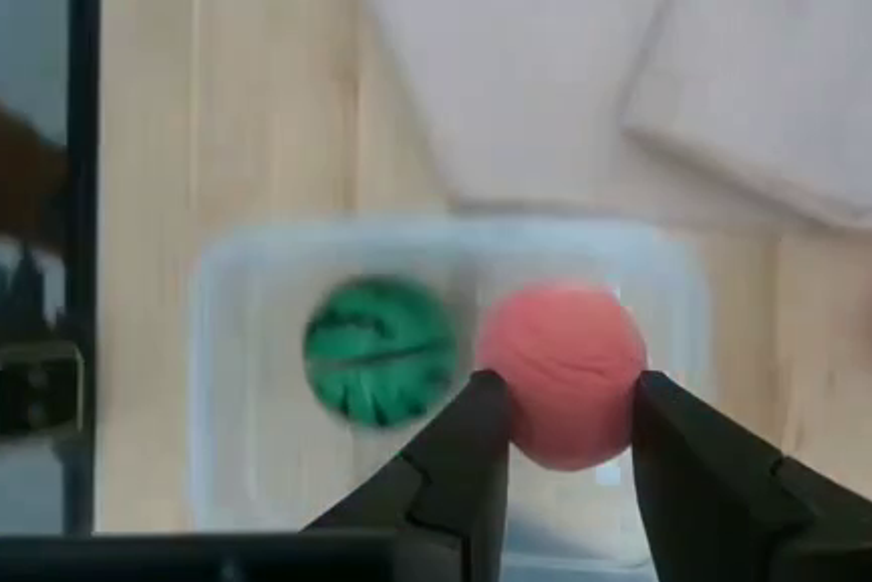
Question: I need the width of the dark green striped ball @ (377, 347).
Answer: Close to 0.055 meters.

Question: Which one is deeper in the image, the dark green striped ball @ (377, 347) or the pink-red ball @ (564, 373)?
Answer: I think the dark green striped ball.

